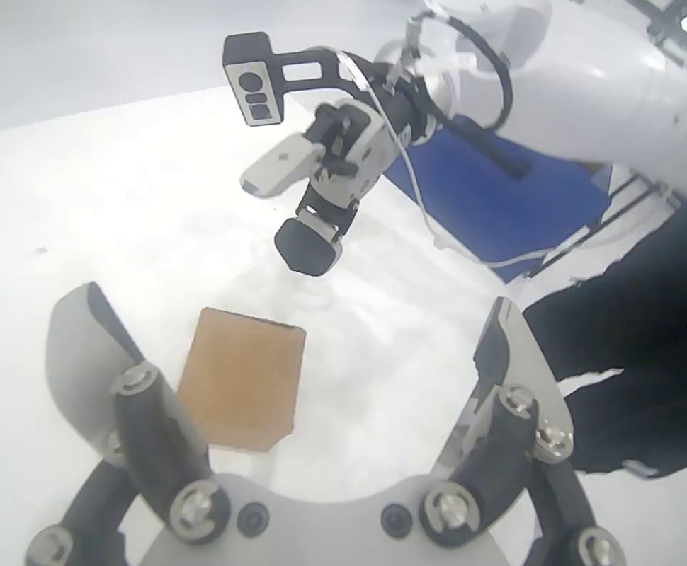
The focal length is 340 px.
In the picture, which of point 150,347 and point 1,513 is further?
point 150,347

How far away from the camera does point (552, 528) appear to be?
0.071 metres

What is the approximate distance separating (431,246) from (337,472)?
358 millimetres

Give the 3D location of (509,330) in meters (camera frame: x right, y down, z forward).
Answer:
(0.051, 0.015, 0.105)

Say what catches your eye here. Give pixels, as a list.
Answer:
- carton (242,380)

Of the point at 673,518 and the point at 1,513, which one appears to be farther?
the point at 673,518

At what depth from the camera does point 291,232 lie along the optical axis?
11.65 inches

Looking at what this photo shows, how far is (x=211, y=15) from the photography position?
2.100m

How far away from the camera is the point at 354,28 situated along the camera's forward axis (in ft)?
9.400

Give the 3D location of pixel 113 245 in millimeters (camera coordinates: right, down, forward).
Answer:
(-235, -38, 332)

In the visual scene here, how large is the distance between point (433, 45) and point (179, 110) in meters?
0.403

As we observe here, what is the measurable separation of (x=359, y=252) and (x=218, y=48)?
82.93 inches

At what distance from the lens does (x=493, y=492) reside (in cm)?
6.6

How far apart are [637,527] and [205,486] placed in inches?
75.48

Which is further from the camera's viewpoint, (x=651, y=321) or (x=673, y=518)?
(x=673, y=518)

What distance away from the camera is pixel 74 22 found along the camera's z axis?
1.570 metres

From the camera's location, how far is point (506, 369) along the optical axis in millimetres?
93

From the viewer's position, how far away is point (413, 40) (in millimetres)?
229
